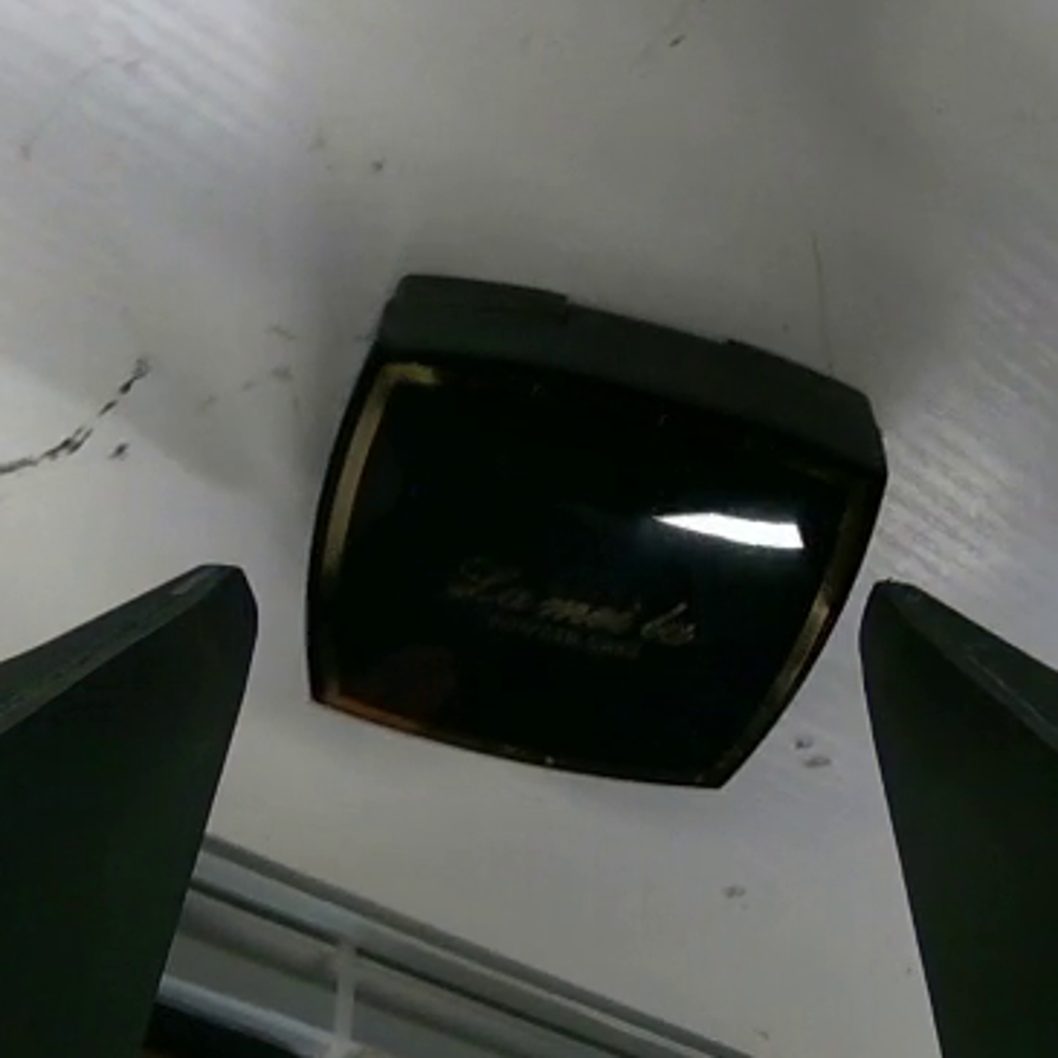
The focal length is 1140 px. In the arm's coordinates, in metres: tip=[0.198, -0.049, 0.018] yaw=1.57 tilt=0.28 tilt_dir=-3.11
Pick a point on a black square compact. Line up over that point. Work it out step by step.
Black square compact: pixel (595, 549)
Where the gripper would land: (548, 598)
Gap right in the image ≈ 0.006 m
Gap up in the image ≈ 0.012 m
Image right, in the arm's axes = (cos(yaw), sin(yaw)) = (cos(1.57), sin(1.57)) = (0.001, 1.000)
Image up, in the arm's axes = (-sin(yaw), cos(yaw)) = (-1.000, 0.001)
Move = gap right · image right + gap up · image up = 0.006 · (0.001, 1.000) + 0.012 · (-1.000, 0.001) = (-0.012, 0.006) m
Goal = tip + move = (0.198, -0.049) + (-0.012, 0.006) = (0.186, -0.043) m
Distance to move = √((-0.012)² + 0.006²) = 0.013 m
Lined up before moving (within 0.02 m)? 0.013 < 0.02, so yes
